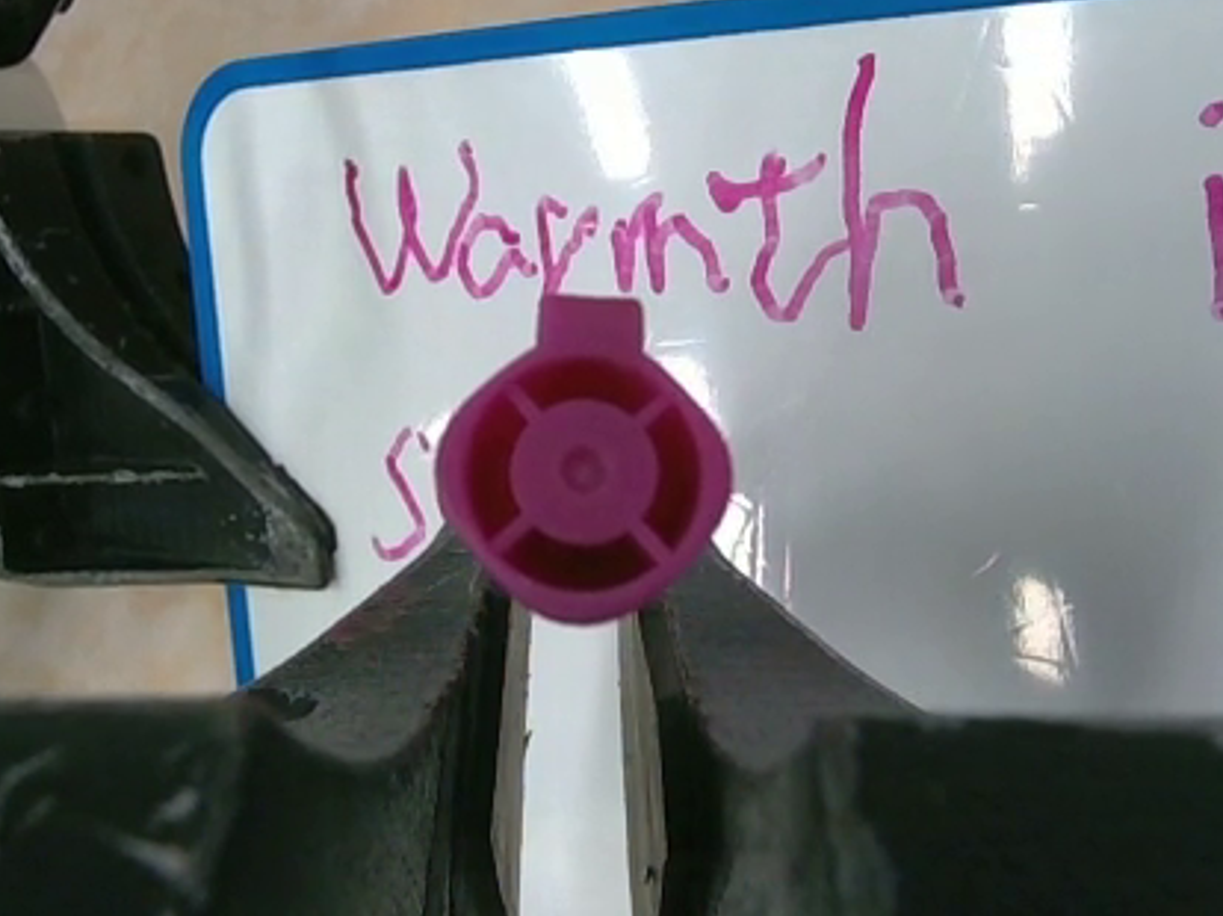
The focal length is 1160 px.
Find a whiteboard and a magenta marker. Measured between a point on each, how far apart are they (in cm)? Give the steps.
Whiteboard: at (1129, 403), depth ≈ 15.3 cm
Magenta marker: at (586, 477), depth ≈ 7.3 cm
Offset in the image plane ≈ 7.0 cm
Depth offset = 15.3 - 7.3 = 8.0 cm
Distance = sqrt(offset in the image plane^2 + depth offset^2) = sqrt(7.0^2 + 8.0^2) = 10.6 cm
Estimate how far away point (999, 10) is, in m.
0.159
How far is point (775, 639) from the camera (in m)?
0.090
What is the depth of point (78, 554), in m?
0.256
